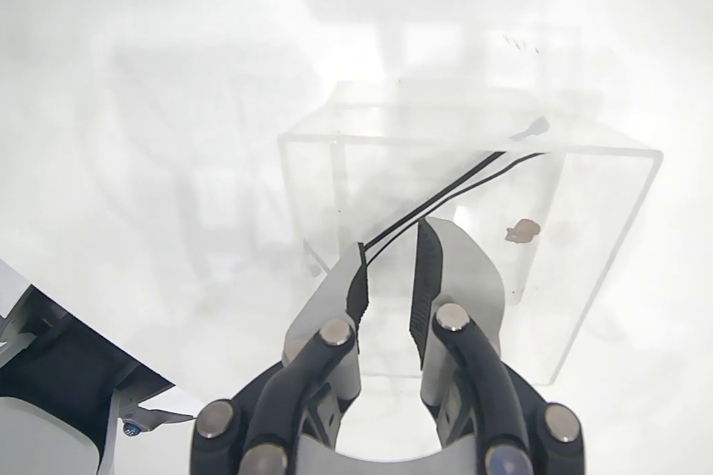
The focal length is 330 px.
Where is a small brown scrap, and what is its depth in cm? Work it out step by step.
Pixel: (520, 233)
Edge pixels: (506, 231), (540, 231)
Size in the image = 540 - 506 = 34 px
Physical size ≈ 1.5 cm
Distance = focal length × physical size / size in the image = 330 × 1.5 / 34 = 14.6 cm
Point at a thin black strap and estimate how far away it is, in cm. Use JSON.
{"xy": [472, 173], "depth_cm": 12.5}
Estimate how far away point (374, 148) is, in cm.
12.6
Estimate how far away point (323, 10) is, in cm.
10.2
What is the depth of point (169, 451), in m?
1.40
